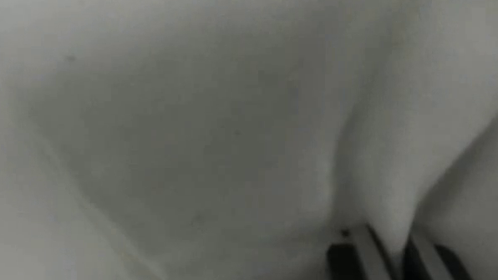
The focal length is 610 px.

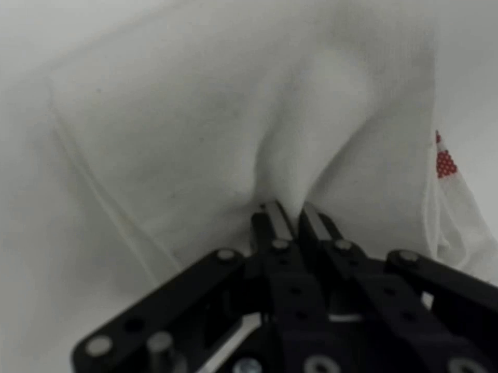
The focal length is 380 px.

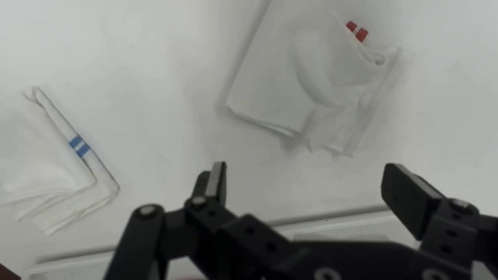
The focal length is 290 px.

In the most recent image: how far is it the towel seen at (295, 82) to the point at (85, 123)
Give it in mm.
About 282 mm apart.

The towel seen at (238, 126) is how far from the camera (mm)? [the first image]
That's 165 mm.

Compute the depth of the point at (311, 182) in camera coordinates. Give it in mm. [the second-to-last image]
Roughly 162 mm.

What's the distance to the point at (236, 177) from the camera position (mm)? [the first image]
168 mm from the camera.

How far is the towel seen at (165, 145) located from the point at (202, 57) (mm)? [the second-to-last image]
About 40 mm.

